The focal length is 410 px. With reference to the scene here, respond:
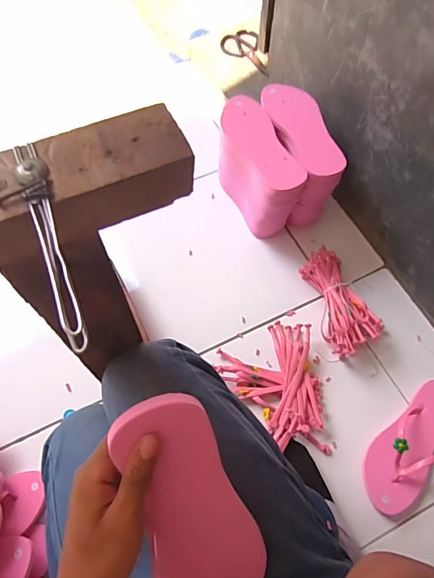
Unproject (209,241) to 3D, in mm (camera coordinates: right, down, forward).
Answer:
(-16, -103, 889)

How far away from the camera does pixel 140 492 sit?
289 mm

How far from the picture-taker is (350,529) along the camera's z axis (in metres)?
0.648

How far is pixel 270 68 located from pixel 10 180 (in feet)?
2.917

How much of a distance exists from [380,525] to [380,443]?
12.3 cm

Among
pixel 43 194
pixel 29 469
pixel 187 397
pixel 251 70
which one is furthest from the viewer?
pixel 251 70

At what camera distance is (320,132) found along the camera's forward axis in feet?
2.490

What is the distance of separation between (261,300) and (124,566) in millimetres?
588

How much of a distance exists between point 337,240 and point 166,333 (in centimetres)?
41.1

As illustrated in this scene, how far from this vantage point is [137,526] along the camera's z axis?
0.945 feet

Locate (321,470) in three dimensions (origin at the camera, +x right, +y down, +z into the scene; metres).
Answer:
(0.173, 0.301, 0.680)

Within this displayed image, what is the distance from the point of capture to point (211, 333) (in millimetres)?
790

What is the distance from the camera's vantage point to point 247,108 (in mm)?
788

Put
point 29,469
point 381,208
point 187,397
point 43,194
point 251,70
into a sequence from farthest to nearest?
point 251,70 → point 381,208 → point 29,469 → point 187,397 → point 43,194

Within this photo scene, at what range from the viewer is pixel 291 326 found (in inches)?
31.27

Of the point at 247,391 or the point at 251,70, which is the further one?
the point at 251,70

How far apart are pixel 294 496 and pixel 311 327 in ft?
1.311

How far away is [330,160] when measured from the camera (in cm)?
73.3

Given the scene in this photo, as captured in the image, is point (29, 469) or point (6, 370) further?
point (6, 370)

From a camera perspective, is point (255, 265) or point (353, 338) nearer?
point (353, 338)

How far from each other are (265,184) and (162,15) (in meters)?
1.058

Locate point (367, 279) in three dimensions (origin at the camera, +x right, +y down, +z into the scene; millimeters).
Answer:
(307, -19, 839)

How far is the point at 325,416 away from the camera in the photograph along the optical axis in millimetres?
723
